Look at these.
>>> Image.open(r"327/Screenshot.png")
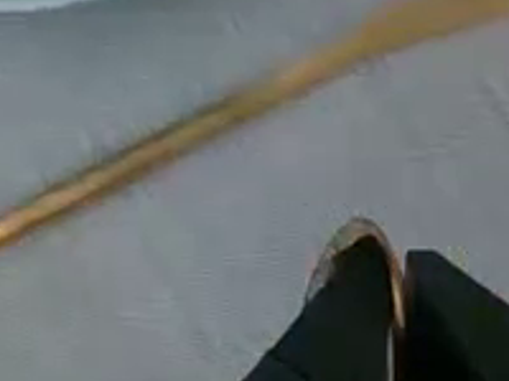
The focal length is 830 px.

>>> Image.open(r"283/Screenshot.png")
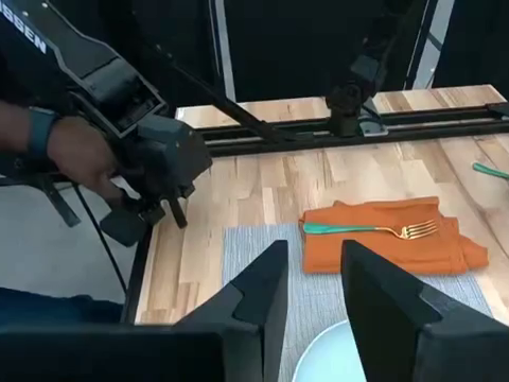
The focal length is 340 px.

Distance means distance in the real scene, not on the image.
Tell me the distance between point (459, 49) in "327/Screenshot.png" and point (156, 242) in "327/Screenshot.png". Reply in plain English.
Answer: They're about 9.6 cm apart.
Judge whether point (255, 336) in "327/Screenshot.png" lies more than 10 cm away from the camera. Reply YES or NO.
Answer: YES
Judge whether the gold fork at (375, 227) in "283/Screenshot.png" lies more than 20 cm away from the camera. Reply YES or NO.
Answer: YES
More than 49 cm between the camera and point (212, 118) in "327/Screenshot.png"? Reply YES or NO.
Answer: NO
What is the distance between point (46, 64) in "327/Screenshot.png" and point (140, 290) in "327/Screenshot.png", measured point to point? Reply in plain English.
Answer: It comes to 6.8 cm.
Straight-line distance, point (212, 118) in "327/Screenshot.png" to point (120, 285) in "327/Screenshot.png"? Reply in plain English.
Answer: Somewhere around 5.5 cm.
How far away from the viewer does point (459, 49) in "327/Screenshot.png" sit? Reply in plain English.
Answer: Roughly 19.3 cm.
